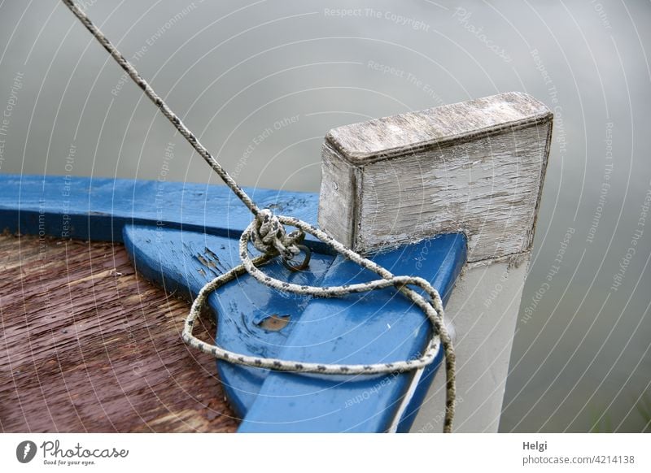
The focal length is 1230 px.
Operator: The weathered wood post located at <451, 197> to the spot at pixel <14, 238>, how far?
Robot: 0.54 m.
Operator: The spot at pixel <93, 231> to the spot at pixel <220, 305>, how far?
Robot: 0.28 m.
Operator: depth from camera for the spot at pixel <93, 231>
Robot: 1.39 m.
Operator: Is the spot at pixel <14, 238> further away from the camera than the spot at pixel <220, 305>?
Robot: Yes.
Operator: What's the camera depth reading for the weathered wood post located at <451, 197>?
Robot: 1.18 m.
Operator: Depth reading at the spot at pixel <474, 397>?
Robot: 1.34 m.
